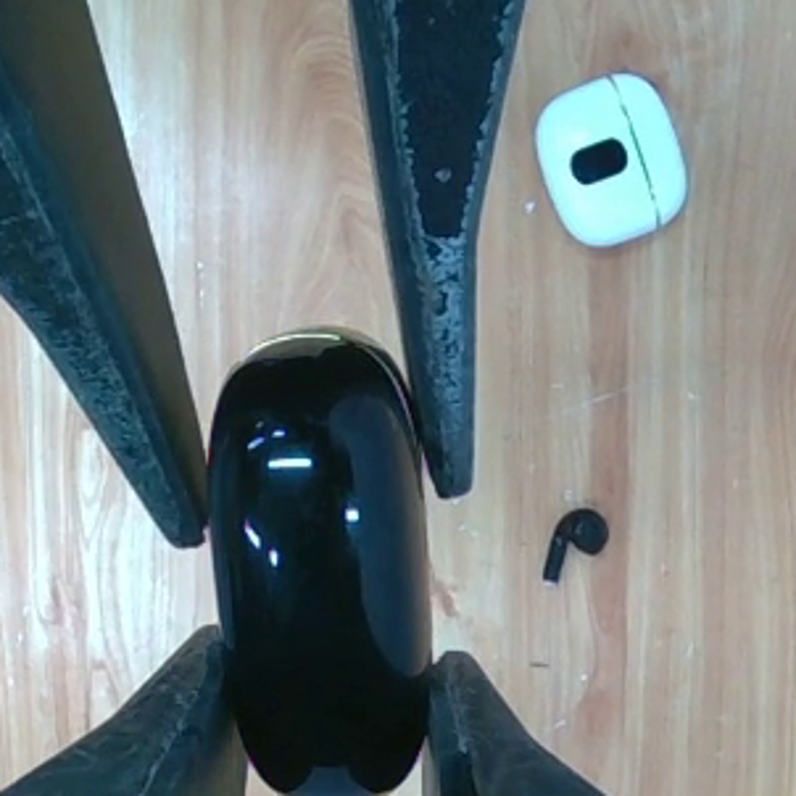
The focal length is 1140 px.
Input: What would you say the width of the small white squarish case seen at 612,164 is? (in mm)
Output: 44
